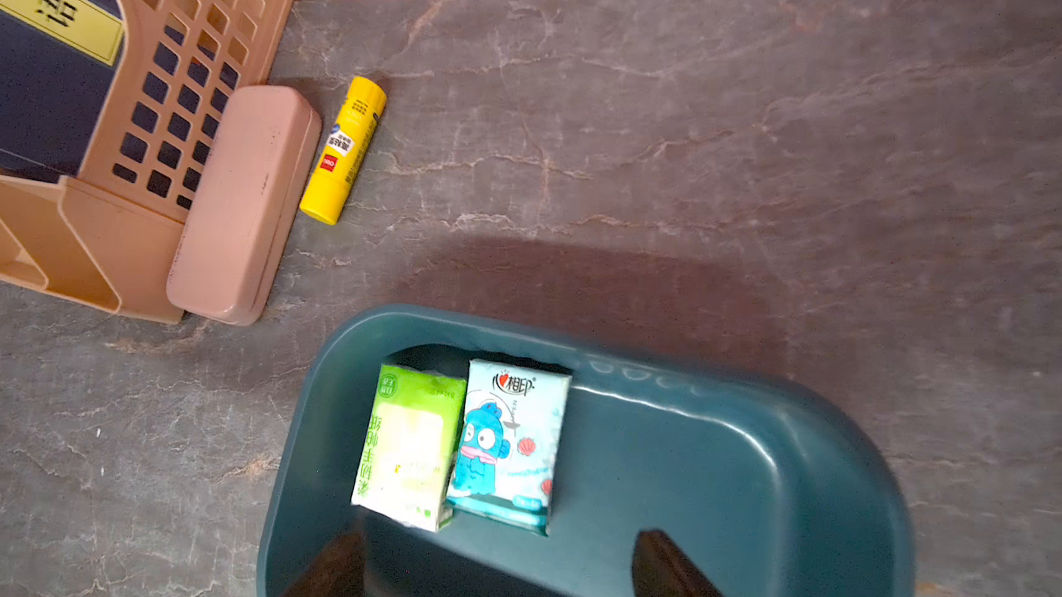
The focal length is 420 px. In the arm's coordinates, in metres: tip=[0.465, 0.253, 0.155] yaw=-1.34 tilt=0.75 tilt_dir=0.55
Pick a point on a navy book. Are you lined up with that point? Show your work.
Navy book: at (4, 68)
Where the gripper would land, going straight down: (566, 486)
Offset right in the picture ~ -0.330 m
Offset up in the picture ~ 0.232 m
Picture right, in the arm's axes = (cos(yaw), sin(yaw)) = (cos(-1.34), sin(-1.34)) = (0.229, -0.973)
Picture up, in the arm's axes = (-sin(yaw), cos(yaw)) = (0.973, 0.229)
Move = offset right * picture right + offset up * picture up = -0.330 * (0.229, -0.973) + 0.232 * (0.973, 0.229) = (0.150, 0.374) m
Goal = tip + move = (0.465, 0.253) + (0.150, 0.374) = (0.615, 0.627) m
Length of the move = sqrt(0.150**2 + 0.374**2) = 0.403 m
Lined up (within 0.02 m)? 0.403 >= 0.02, so no
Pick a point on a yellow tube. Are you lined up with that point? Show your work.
Yellow tube: at (342, 149)
Where the gripper would land, going straight down: (566, 486)
Offset right in the picture ~ -0.140 m
Offset up in the picture ~ 0.199 m
Picture right, in the arm's axes = (cos(yaw), sin(yaw)) = (cos(-1.34), sin(-1.34)) = (0.229, -0.973)
Picture up, in the arm's axes = (-sin(yaw), cos(yaw)) = (0.973, 0.229)
Move = offset right * picture right + offset up * picture up = -0.140 * (0.229, -0.973) + 0.199 * (0.973, 0.229) = (0.162, 0.182) m
Goal = tip + move = (0.465, 0.253) + (0.162, 0.182) = (0.627, 0.435) m
Length of the move = sqrt(0.162**2 + 0.182**2) = 0.244 m
Lined up (within 0.02 m)? 0.244 >= 0.02, so no
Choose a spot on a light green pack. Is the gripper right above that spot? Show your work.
Light green pack: at (410, 446)
Where the gripper would land, going straight down: (566, 486)
Offset right in the picture ~ -0.076 m
Offset up in the picture ~ 0.019 m
Picture right, in the arm's axes = (cos(yaw), sin(yaw)) = (cos(-1.34), sin(-1.34)) = (0.229, -0.973)
Picture up, in the arm's axes = (-sin(yaw), cos(yaw)) = (0.973, 0.229)
Move = offset right * picture right + offset up * picture up = -0.076 * (0.229, -0.973) + 0.019 * (0.973, 0.229) = (0.001, 0.078) m
Goal = tip + move = (0.465, 0.253) + (0.001, 0.078) = (0.466, 0.331) m
Length of the move = sqrt(0.001**2 + 0.078**2) = 0.078 m
Lined up (within 0.02 m)? 0.078 >= 0.02, so no
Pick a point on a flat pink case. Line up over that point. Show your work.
Flat pink case: at (241, 202)
Where the gripper would land, going straight down: (566, 486)
Offset right in the picture ~ -0.214 m
Offset up in the picture ~ 0.169 m
Picture right, in the arm's axes = (cos(yaw), sin(yaw)) = (cos(-1.34), sin(-1.34)) = (0.229, -0.973)
Picture up, in the arm's axes = (-sin(yaw), cos(yaw)) = (0.973, 0.229)
Move = offset right * picture right + offset up * picture up = -0.214 * (0.229, -0.973) + 0.169 * (0.973, 0.229) = (0.115, 0.247) m
Goal = tip + move = (0.465, 0.253) + (0.115, 0.247) = (0.580, 0.500) m
Length of the move = sqrt(0.115**2 + 0.247**2) = 0.272 m
Lined up before the move (within 0.02 m)? 0.272 >= 0.02, so no
